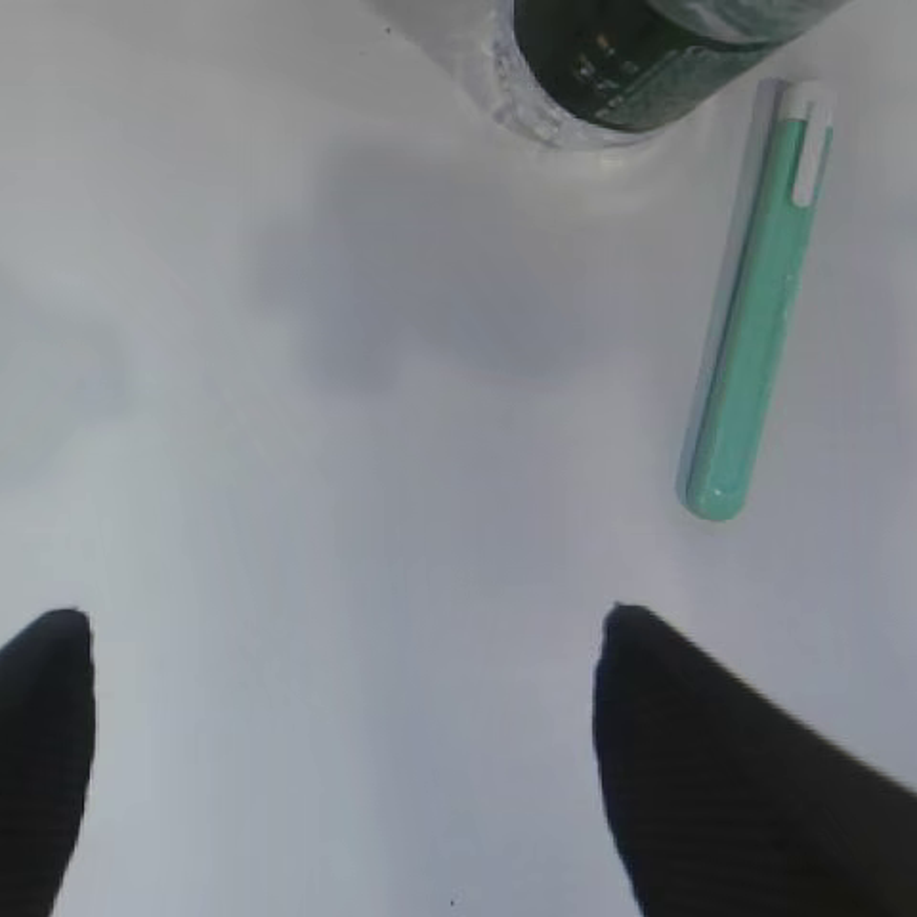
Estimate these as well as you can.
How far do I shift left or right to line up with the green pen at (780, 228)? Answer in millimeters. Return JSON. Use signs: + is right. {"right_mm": 124}
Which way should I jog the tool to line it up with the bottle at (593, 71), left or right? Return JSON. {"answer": "right"}
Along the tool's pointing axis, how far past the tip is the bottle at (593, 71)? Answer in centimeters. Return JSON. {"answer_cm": 13.4}
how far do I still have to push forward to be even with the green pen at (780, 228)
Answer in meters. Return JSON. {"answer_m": 0.172}
